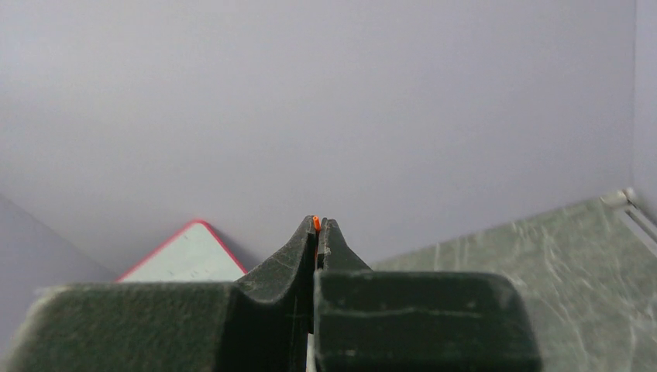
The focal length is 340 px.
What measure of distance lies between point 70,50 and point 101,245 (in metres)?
0.487

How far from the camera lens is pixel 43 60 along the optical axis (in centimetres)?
56.0

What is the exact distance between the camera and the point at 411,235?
75.1 cm

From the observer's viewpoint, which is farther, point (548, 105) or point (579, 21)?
point (548, 105)

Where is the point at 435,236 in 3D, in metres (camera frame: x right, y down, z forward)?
(0.224, 0.117, 0.749)

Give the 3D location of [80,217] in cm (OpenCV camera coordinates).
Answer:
(-59.4, 7.7, 77.7)

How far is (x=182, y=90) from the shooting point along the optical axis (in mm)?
582

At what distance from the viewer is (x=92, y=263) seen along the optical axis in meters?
0.851

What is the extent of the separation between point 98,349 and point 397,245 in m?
0.769

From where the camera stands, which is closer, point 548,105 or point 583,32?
point 583,32

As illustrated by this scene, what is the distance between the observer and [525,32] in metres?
0.495

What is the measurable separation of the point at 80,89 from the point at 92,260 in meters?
0.483

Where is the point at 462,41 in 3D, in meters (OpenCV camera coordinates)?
(0.194, -0.217, 0.508)

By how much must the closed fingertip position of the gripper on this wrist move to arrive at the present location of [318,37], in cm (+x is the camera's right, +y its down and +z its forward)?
(-1.9, -24.5, 36.8)

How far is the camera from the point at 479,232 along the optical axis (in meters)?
0.727

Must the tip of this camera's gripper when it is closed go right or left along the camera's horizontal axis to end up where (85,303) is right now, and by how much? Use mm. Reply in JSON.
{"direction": "left", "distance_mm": 19}

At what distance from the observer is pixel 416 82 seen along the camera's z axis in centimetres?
55.0

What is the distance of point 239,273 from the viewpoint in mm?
763

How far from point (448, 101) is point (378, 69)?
0.132 metres

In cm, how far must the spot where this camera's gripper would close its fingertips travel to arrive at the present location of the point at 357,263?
5.5

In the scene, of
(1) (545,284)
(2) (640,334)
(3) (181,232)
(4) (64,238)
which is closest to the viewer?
(2) (640,334)

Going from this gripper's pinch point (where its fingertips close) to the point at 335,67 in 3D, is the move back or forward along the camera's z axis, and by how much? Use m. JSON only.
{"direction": "forward", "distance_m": 0.395}

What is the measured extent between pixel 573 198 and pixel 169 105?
0.798m

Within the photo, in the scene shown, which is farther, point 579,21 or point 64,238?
point 64,238

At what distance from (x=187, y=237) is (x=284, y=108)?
15.16 inches

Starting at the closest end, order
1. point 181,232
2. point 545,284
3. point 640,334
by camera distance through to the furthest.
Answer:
point 640,334 → point 545,284 → point 181,232

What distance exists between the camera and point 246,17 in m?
0.506
